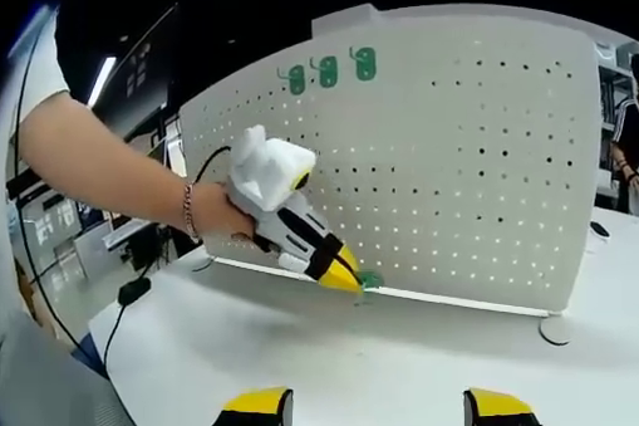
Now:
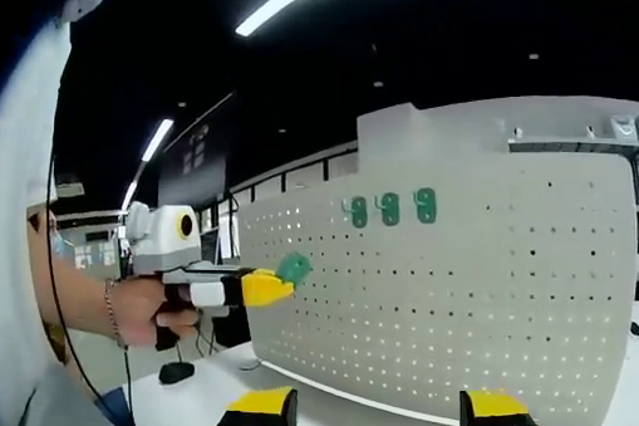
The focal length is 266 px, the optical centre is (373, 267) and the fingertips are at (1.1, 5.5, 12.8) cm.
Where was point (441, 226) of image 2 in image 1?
[381, 86]
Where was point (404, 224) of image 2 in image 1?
[343, 84]
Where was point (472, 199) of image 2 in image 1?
[415, 58]
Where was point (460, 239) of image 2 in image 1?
[401, 101]
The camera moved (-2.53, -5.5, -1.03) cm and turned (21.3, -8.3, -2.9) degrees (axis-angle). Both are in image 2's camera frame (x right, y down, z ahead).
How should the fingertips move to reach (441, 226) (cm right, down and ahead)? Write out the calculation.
Same point in image 1: (381, 86)
Lens distortion: too large to triangulate
Depth by eye ≈ 32.0 cm
Right of the camera ≈ 8.4 cm
Down from the camera ≈ -5.0 cm
Offset = (right, down, depth) − fingertips = (8.4, -5.0, 32.0) − (1.1, 5.5, 12.8) = (7.3, -10.5, 19.2) cm
Would the fingertips close on that exact spot? no
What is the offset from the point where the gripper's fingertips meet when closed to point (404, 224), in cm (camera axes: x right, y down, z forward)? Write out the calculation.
Same point in image 1: (343, 84)
Lens distortion: too large to triangulate
Depth by eye ≈ 34.5 cm
Right of the camera = (x − centre x) × depth / focal length = (404 − 373) × 34.5 / 266 = 4.0 cm
Down from the camera = (y − centre y) × depth / focal length = (224 − 267) × 34.5 / 266 = -5.6 cm
Offset = (right, down, depth) − fingertips = (4.0, -5.6, 34.5) − (1.1, 5.5, 12.8) = (2.9, -11.1, 21.7) cm
Would the fingertips close on that exact spot? no
